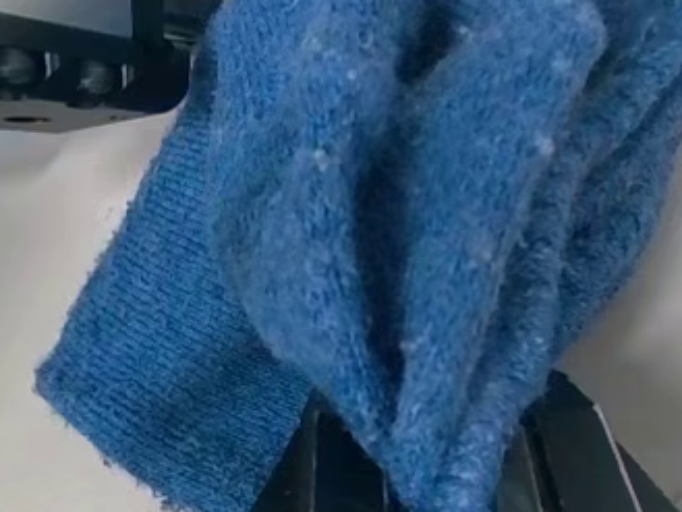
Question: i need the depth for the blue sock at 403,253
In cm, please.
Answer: About 7.1 cm.

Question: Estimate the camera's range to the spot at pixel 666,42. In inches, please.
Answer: 3.4 in, roughly.

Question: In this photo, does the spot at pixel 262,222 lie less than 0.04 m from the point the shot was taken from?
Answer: no

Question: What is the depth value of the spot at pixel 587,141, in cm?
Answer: The spot at pixel 587,141 sits about 8.0 cm away.

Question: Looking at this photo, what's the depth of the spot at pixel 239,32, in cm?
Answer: The depth is 8.5 cm.

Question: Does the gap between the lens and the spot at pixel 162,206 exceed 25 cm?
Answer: no

